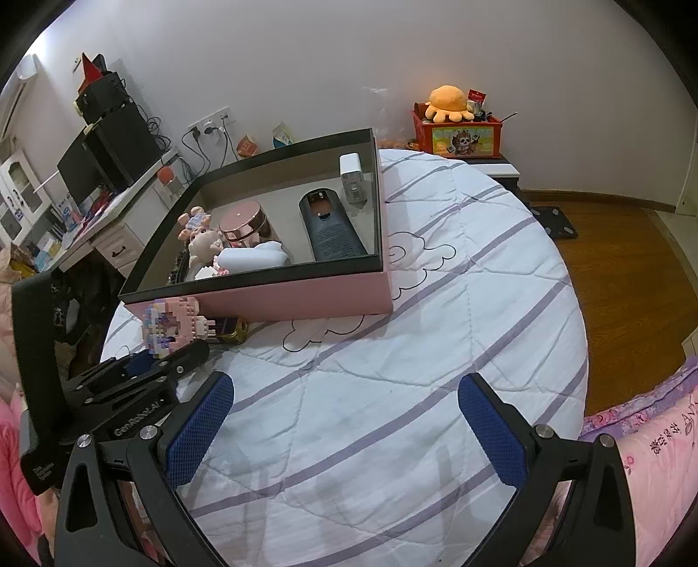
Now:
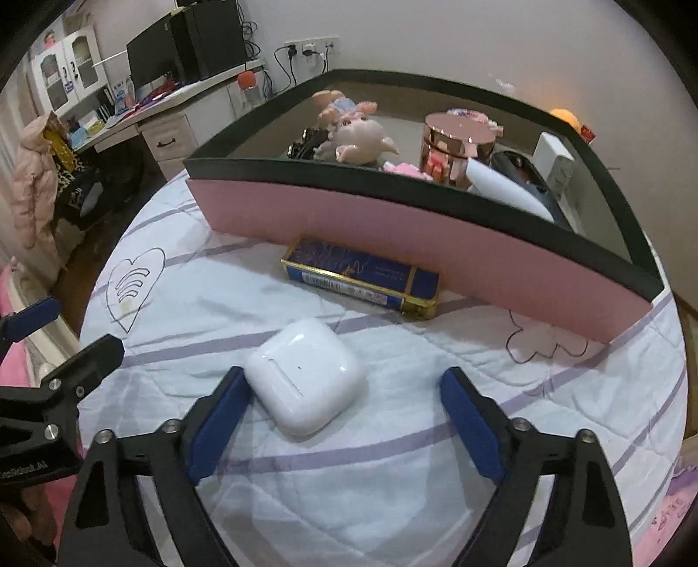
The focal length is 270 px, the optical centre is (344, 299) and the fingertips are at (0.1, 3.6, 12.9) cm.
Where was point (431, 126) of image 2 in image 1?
[222, 229]
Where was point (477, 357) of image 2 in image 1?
[266, 355]
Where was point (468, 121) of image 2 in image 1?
[244, 207]
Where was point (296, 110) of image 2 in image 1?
[173, 231]
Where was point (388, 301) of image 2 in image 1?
[219, 340]
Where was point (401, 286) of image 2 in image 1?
[219, 331]
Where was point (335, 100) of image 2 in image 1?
[191, 217]
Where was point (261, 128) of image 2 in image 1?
[153, 257]
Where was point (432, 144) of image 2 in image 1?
[227, 238]
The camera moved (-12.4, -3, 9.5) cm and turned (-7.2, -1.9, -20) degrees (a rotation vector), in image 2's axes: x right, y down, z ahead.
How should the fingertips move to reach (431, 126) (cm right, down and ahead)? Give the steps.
In image 1: (222, 229)
Lens distortion: too large to triangulate
Depth by eye ≈ 12.7 cm
Right of the camera ≈ 5.0 cm
Down from the camera ≈ -10.0 cm
Offset = (right, down, depth) - fingertips = (5.0, -10.0, 12.7) - (0.1, 3.6, 12.9) = (4.9, -13.6, -0.2) cm
Would closing now pinch that exact spot? no
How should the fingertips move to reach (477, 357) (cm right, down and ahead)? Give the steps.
In image 1: (266, 355)
Lens distortion: too large to triangulate
Depth by eye ≈ 11.3 cm
Right of the camera ≈ 6.2 cm
Down from the camera ≈ 2.7 cm
Offset = (right, down, depth) - fingertips = (6.2, 2.7, 11.3) - (0.1, 3.6, 12.9) = (6.1, -0.9, -1.6) cm
Would closing now pinch that exact spot? no
